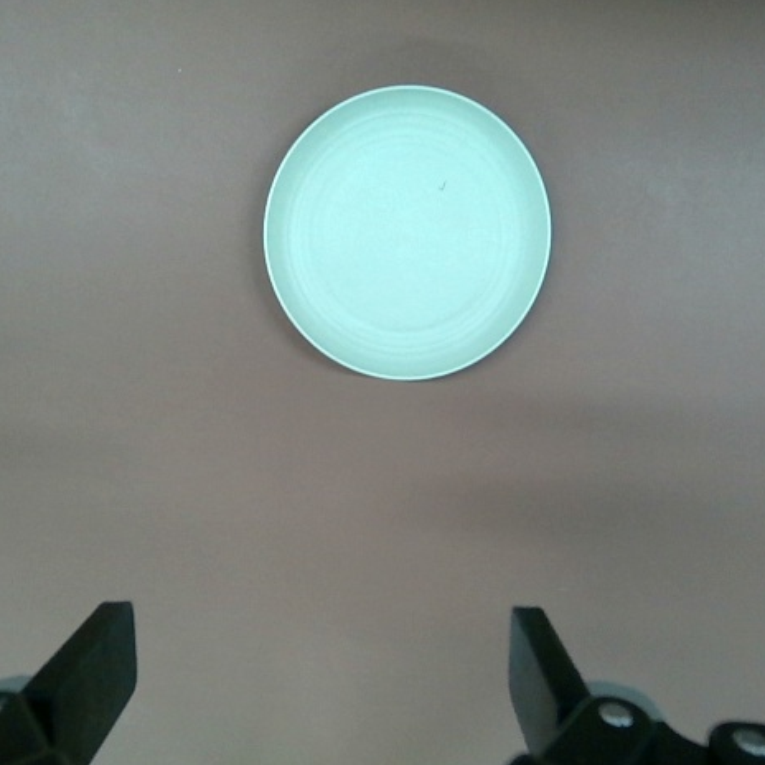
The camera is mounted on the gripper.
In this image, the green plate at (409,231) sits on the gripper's right.
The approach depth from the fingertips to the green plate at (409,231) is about 37.3 cm.
